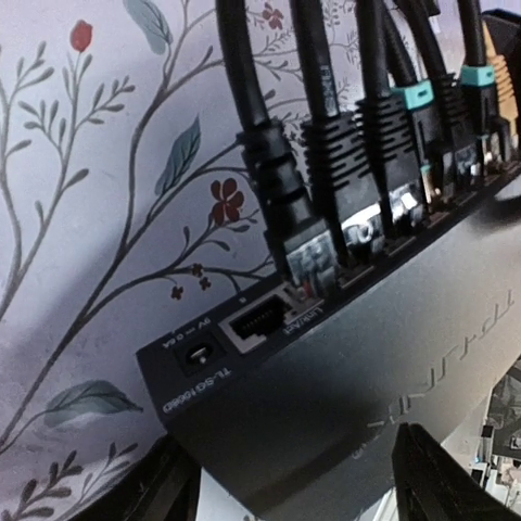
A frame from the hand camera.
The yellow plug: offset from the fingertips, in the hand frame? Roughly is fine. Say it as you would aloud. Answer: seven centimetres right, nine centimetres up and six centimetres forward
